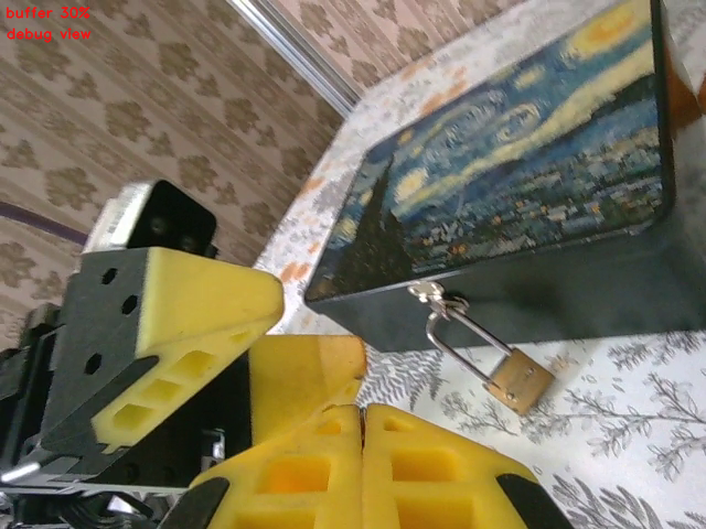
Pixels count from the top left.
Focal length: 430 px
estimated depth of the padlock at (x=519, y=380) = 24 cm
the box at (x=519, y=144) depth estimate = 24 cm
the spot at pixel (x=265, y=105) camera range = 83 cm
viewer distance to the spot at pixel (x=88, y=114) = 67 cm
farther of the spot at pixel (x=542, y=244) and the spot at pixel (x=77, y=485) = the spot at pixel (x=542, y=244)
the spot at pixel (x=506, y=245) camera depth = 21 cm
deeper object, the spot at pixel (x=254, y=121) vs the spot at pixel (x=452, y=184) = the spot at pixel (x=254, y=121)
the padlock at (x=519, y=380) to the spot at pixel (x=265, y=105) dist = 75 cm
